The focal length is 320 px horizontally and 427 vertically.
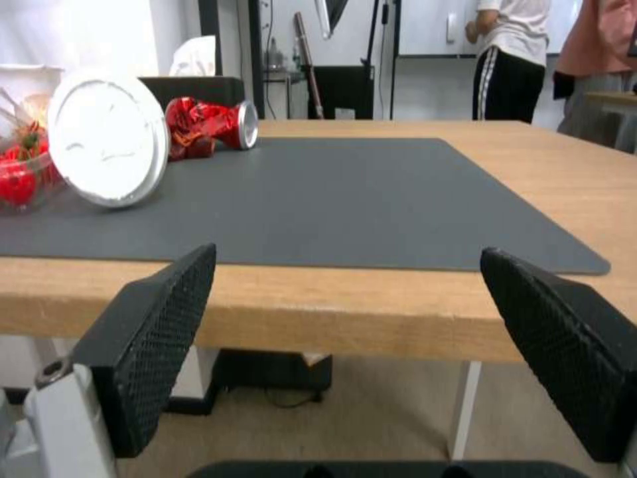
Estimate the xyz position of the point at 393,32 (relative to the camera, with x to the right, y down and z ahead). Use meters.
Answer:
(0.550, -1.185, 2.455)

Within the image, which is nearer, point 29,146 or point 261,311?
point 261,311

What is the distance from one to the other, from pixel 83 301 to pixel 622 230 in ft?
1.108

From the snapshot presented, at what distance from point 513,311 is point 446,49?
2.586 m

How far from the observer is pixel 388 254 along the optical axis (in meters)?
0.198

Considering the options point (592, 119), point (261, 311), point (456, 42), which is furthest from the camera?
point (456, 42)

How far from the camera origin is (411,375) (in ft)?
4.083

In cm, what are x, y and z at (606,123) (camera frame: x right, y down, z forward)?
(124.6, -38.2, 140.0)

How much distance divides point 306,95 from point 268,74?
38.63 inches

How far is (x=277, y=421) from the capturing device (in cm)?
107.4

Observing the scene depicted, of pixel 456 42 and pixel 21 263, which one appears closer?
pixel 21 263

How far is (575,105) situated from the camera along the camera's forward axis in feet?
4.871

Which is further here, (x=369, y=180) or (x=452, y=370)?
(x=452, y=370)

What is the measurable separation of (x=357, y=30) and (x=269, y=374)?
2.174 metres

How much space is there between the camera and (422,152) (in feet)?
1.448

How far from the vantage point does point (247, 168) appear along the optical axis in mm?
387

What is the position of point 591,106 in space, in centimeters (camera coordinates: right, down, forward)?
(119.6, -44.2, 141.6)

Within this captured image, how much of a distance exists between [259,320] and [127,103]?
19.4 cm

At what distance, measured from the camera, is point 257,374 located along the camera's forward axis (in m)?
1.135

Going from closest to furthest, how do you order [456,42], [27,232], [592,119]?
[27,232], [592,119], [456,42]

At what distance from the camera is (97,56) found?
29.23 inches

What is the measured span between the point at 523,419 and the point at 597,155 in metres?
0.904

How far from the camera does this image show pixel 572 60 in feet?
4.666
